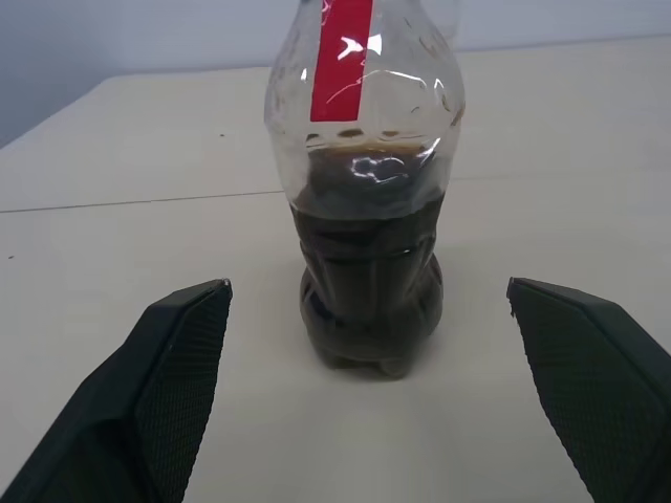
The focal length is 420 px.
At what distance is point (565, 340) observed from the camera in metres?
0.078

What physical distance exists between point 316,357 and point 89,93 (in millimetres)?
613

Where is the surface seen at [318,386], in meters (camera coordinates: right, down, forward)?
(-0.007, 0.056, 0.177)

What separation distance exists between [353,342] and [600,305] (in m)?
0.100

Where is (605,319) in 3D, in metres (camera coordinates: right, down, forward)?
(0.047, 0.011, 0.072)

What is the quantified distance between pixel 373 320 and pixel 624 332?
9.5 centimetres

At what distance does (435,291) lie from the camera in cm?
17.1

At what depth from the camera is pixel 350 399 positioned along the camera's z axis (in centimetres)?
17.1

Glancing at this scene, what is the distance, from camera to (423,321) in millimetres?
165

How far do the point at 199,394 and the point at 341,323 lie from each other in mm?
87

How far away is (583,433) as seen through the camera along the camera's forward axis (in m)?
0.073

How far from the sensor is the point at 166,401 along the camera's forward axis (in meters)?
0.065

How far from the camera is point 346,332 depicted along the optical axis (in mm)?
162

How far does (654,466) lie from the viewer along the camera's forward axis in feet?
0.197

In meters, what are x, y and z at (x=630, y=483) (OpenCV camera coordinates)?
(0.045, 0.035, 0.062)

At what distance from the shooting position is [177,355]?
0.069m

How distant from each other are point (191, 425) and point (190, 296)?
0.024 metres
